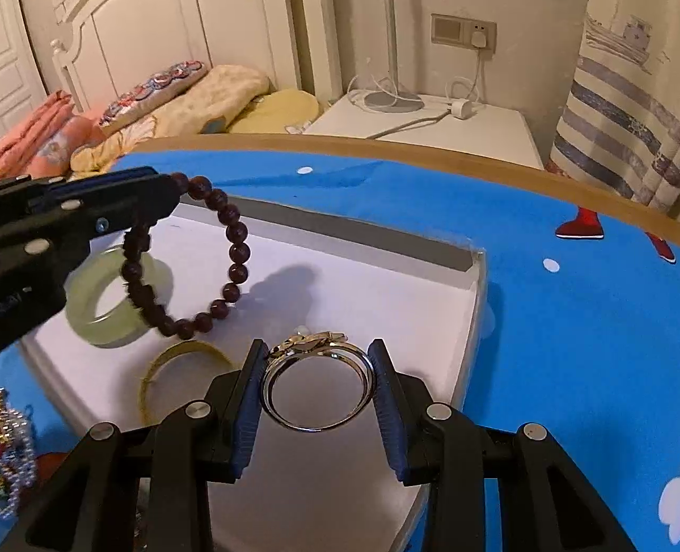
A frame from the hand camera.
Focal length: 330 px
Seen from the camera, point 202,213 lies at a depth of 9.1 in.
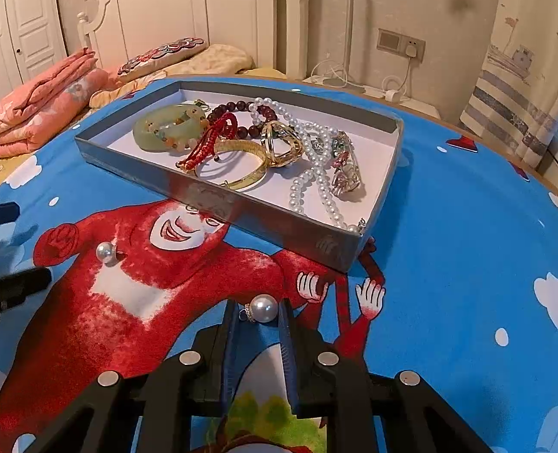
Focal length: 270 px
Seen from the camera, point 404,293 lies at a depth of 5.4 in.
